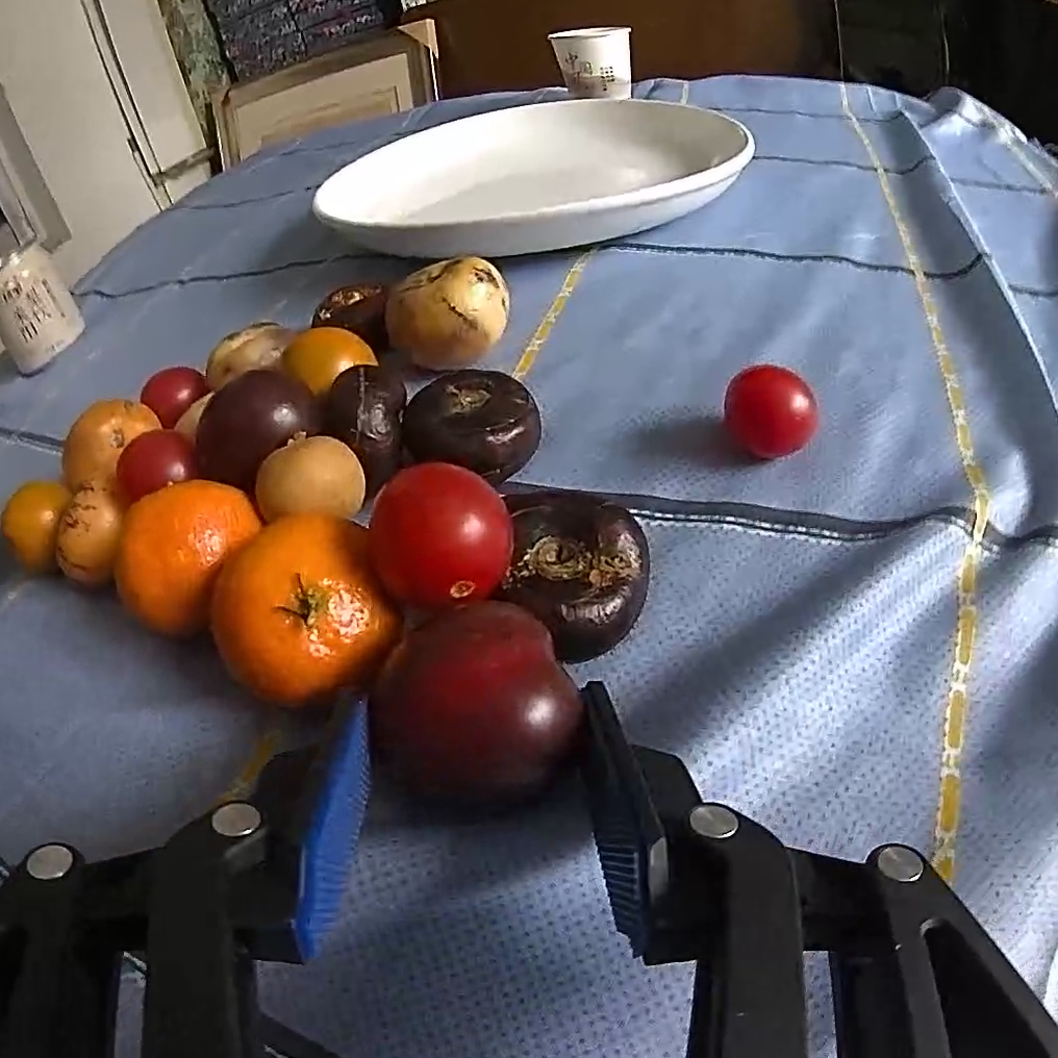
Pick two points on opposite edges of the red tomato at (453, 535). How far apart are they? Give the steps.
Actual size ≈ 2.9 cm
Edges: (370, 535), (511, 535)
Size in pixels = 511 - 370 = 141 px
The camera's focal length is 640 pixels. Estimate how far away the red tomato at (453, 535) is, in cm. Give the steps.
Depth = focal length * actual size / size in pixels = 640 * 2.9 / 141 = 13.2 cm
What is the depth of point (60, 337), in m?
0.384
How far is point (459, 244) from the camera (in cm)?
26.2
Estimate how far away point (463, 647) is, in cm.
11.4
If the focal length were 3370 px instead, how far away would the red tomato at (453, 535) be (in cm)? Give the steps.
Depth = focal length * actual size / size in pixels = 3370 * 2.9 / 141 = 69.3 cm
